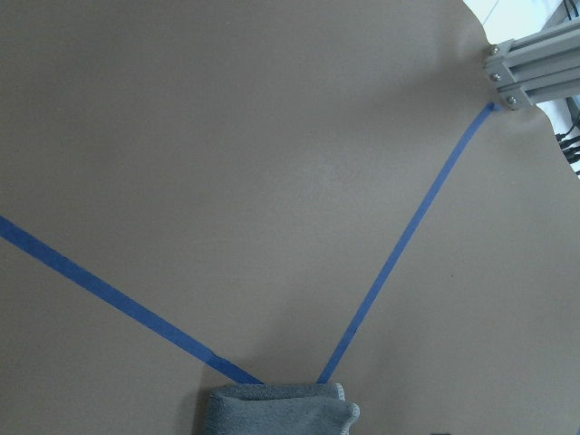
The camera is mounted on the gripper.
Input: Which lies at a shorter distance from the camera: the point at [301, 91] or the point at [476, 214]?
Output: It's the point at [301, 91].
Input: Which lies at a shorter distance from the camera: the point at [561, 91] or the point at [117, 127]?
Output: It's the point at [117, 127].
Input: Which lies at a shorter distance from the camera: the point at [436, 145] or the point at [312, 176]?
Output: It's the point at [312, 176].
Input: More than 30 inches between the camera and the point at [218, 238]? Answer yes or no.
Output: No.
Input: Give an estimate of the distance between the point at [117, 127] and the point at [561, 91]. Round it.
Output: approx 16 inches
